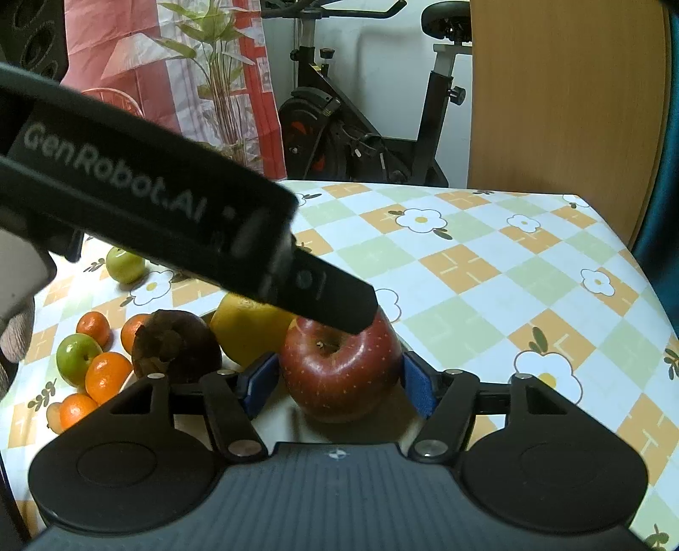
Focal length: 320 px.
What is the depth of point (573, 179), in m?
0.350
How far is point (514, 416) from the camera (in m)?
0.061
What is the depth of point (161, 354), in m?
0.143
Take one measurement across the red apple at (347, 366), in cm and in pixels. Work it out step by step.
True size: about 5.1 cm
Edge pixels: (282, 374), (401, 360)
Size in the image = sqrt((401 - 282)^2 + (374 - 360)^2) = 120 px
